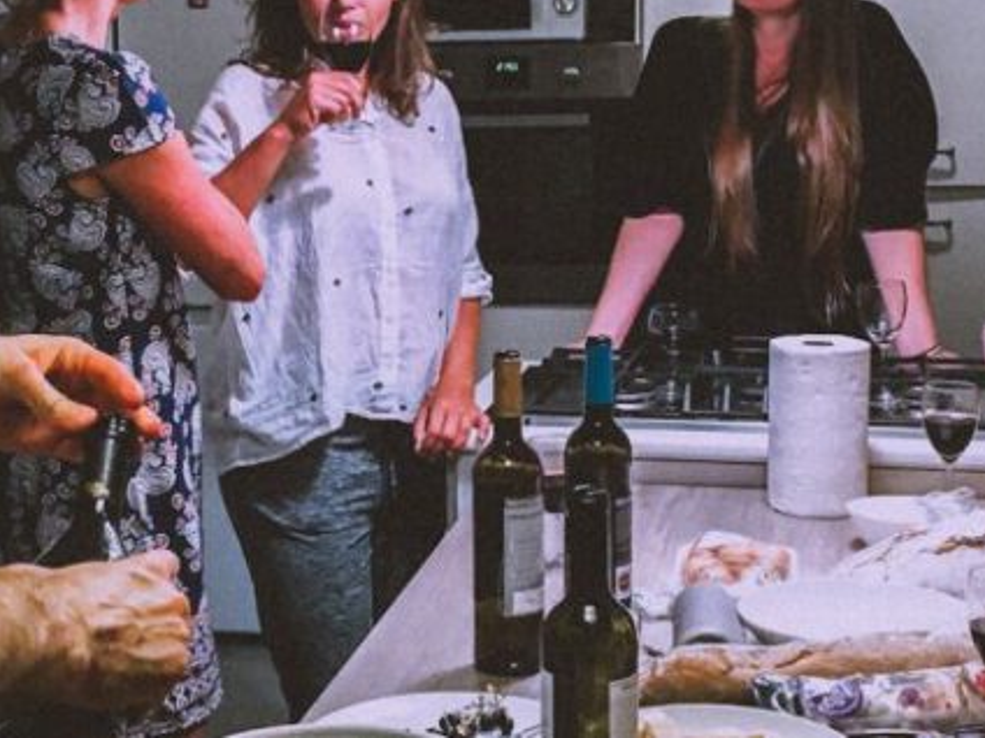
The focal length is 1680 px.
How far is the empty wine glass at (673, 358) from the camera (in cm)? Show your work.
Opposite edges: (671, 302), (671, 414)
Real span ≈ 17.5 cm
Span in the image = 414 − 302 = 112 px
Distance = focal length × real span ÷ span in the image = 1680 × 17.5 ÷ 112 = 262.5 cm
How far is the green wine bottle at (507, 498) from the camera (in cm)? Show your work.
Opposite edges: (509, 352), (507, 683)
Real span ≈ 29.9 cm
Span in the image = √((509 − 507)² + (683 − 352)²) = 331 px
Distance = focal length × real span ÷ span in the image = 1680 × 29.9 ÷ 331 = 151.8 cm
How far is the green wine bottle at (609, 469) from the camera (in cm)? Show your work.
Opposite edges: (613, 343), (613, 589)
Real span ≈ 23.2 cm
Span in the image = 589 − 343 = 246 px
Distance = focal length × real span ÷ span in the image = 1680 × 23.2 ÷ 246 = 158.4 cm
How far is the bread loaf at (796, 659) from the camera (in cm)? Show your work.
Opposite edges: (640, 679), (973, 660)
Real span ≈ 27.5 cm
Span in the image = √((973 − 640)² + (679 − 660)²) = 334 px
Distance = focal length × real span ÷ span in the image = 1680 × 27.5 ÷ 334 = 138.3 cm
